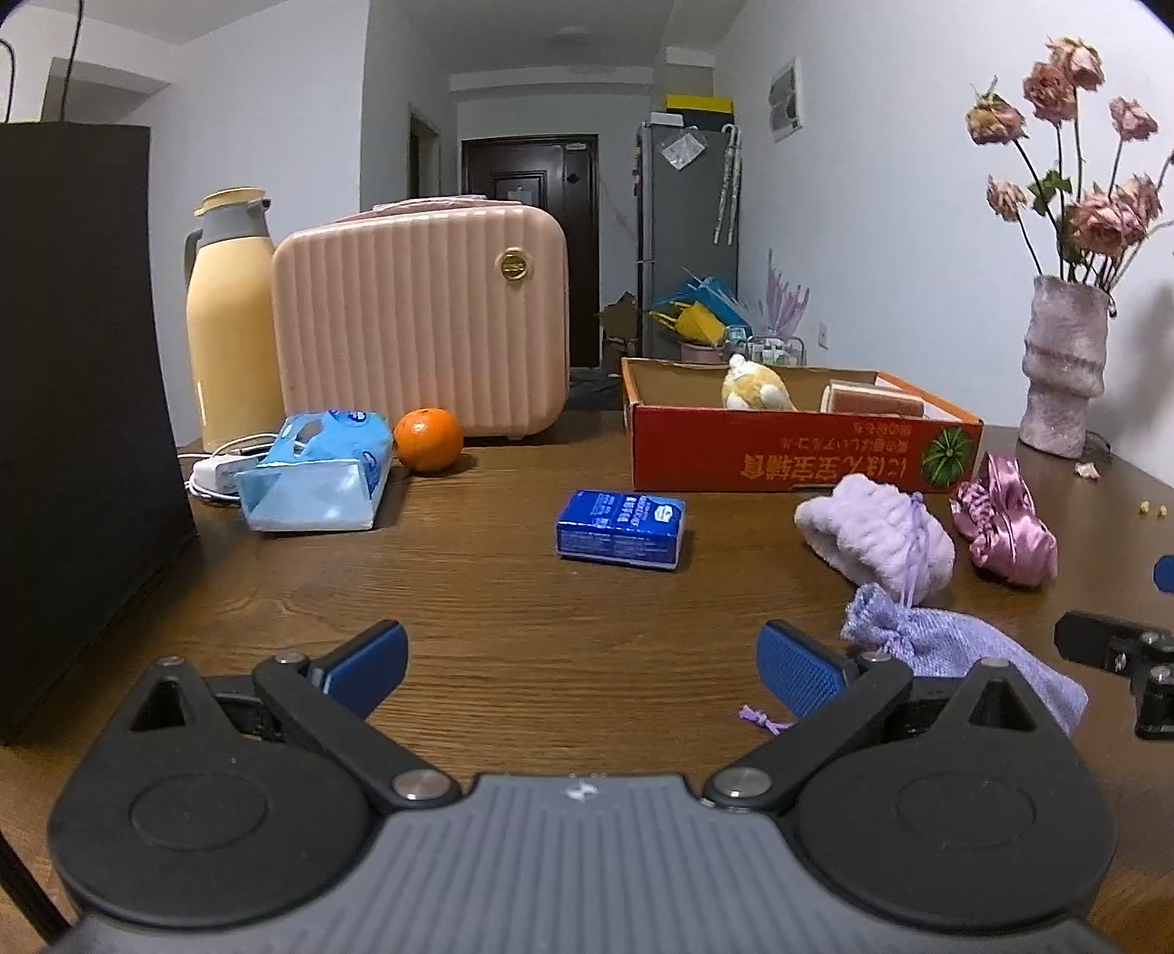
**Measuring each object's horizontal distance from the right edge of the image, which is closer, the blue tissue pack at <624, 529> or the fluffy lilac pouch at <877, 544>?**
the fluffy lilac pouch

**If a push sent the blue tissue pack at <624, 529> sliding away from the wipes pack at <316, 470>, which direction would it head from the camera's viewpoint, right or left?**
right

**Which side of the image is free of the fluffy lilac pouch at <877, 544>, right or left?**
left

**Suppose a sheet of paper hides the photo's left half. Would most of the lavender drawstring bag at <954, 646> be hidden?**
no

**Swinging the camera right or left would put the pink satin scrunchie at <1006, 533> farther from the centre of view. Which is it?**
left

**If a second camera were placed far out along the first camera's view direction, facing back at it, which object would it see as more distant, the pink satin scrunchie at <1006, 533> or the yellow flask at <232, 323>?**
the pink satin scrunchie

